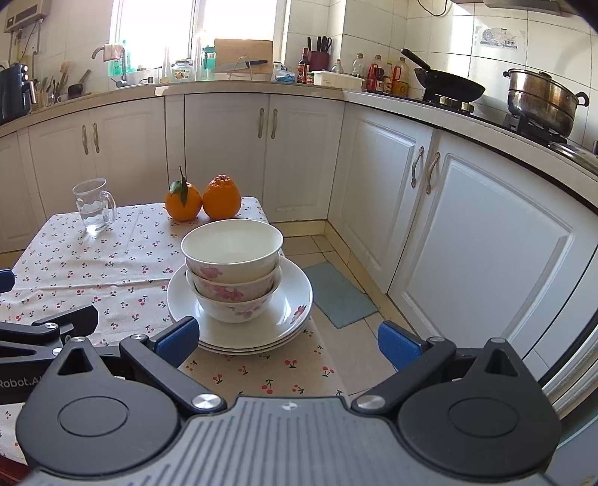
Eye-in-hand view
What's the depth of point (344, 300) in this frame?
Around 46.8 inches.
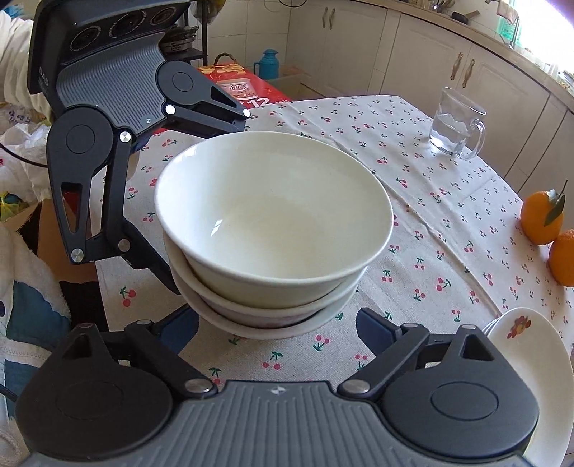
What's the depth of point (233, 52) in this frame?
Around 53.7 inches.
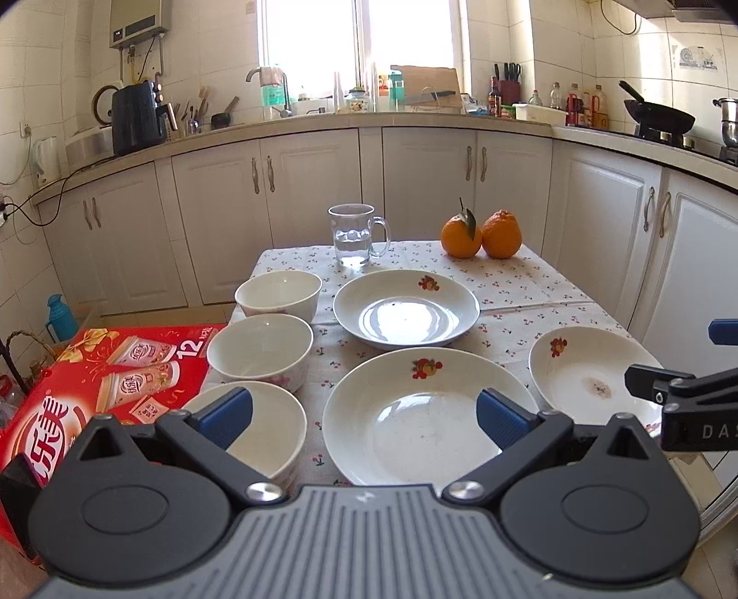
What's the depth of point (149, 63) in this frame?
Around 46.7 inches.
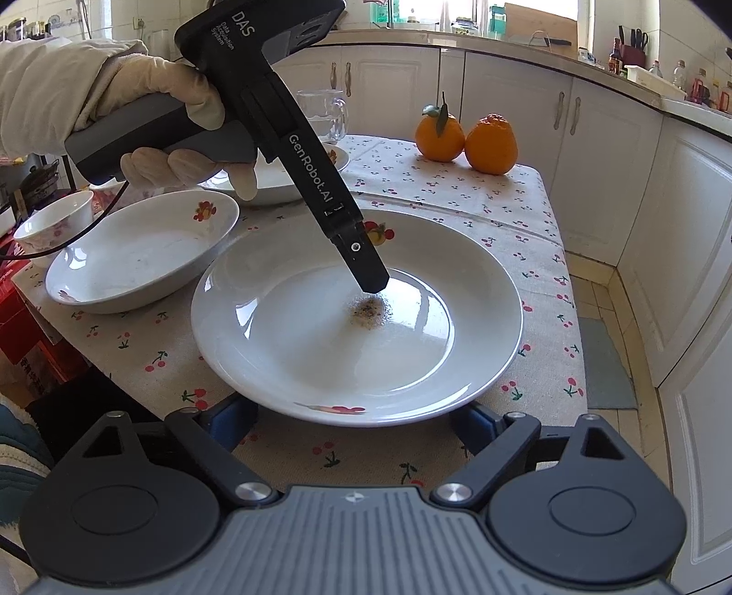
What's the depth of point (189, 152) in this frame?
Around 6.1 inches.
